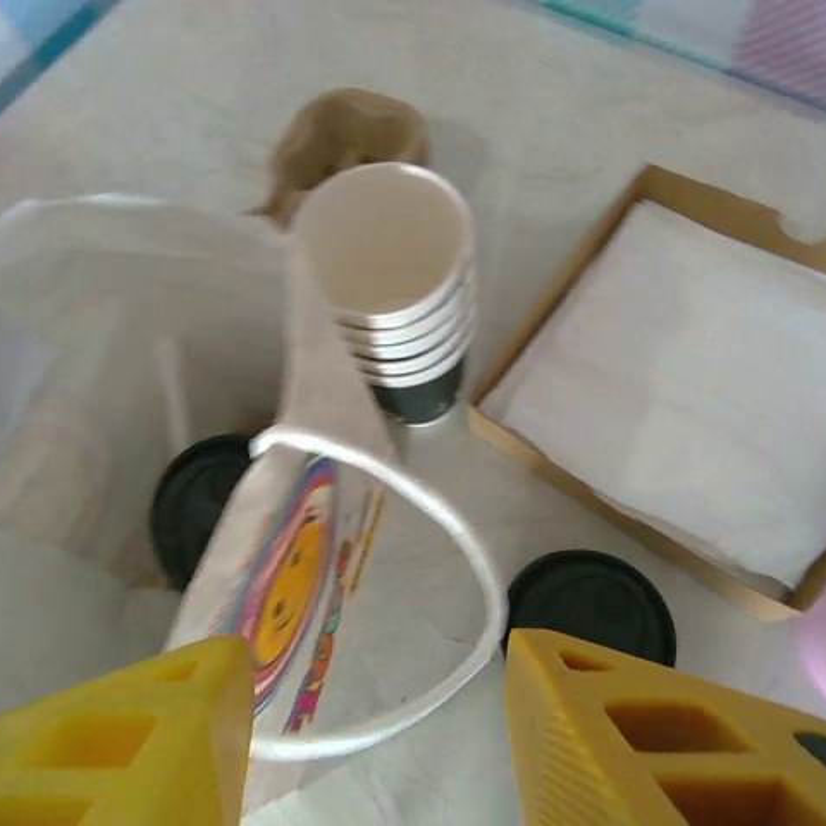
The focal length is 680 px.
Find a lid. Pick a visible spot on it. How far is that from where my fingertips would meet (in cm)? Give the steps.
Where the fingertips would meet: pixel (376, 670), depth: about 9.3 cm
Lid: pixel (585, 594), depth: about 34.8 cm
Forward = object depth - fingertip depth = 34.8 - 9.3 = 25.5 cm
Right of the fingertips: about 11.2 cm
Down from the fingertips: about 5.7 cm
Straight-line distance = sqrt(forward^2 + right^2 + down^2) = sqrt(25.5^2 + 11.2^2 + 5.7^2) = 28.4 cm
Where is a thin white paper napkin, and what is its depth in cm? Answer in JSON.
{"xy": [723, 388], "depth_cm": 40.6}
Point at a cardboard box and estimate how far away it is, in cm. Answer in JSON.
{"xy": [749, 222], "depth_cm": 43.5}
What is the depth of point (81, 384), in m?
0.301
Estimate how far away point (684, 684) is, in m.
0.072
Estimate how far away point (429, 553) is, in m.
0.439
